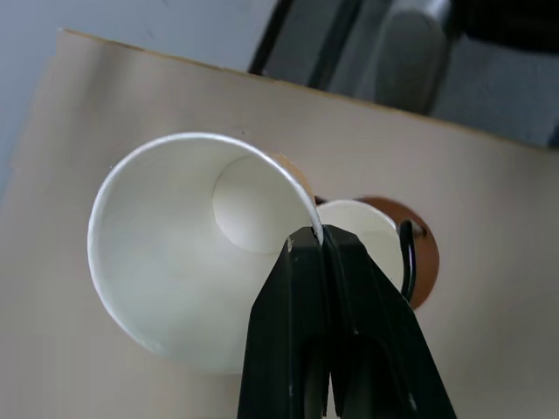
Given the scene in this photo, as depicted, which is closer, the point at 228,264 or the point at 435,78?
the point at 228,264

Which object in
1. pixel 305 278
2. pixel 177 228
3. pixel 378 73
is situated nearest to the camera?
pixel 305 278

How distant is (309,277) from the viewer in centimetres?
6.9

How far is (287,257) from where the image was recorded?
0.075 m

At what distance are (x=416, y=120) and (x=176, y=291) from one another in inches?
9.45

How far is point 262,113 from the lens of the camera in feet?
1.137

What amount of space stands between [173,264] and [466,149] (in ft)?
0.779

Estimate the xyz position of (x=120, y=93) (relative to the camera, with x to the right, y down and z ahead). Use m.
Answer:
(-0.202, -0.150, 0.436)

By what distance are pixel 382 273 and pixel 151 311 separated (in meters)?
0.080

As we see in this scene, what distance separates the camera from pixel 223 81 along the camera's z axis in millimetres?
370

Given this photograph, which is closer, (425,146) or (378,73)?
(425,146)

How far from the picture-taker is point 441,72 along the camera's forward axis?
0.392m

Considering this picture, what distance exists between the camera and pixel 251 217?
6.18 inches

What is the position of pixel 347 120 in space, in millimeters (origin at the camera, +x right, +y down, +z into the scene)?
(61, -82, 310)

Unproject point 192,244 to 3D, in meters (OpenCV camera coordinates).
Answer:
(-0.038, 0.015, 0.149)

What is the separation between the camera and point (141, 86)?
0.421 m

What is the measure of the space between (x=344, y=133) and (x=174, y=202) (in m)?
0.211

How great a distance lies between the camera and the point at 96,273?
0.103m

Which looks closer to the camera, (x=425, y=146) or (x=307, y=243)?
(x=307, y=243)

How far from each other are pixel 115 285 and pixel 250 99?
0.284m

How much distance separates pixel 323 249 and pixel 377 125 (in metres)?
0.244

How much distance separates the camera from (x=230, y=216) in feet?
0.522

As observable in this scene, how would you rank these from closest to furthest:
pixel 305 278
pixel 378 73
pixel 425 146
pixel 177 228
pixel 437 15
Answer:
pixel 305 278
pixel 177 228
pixel 425 146
pixel 437 15
pixel 378 73
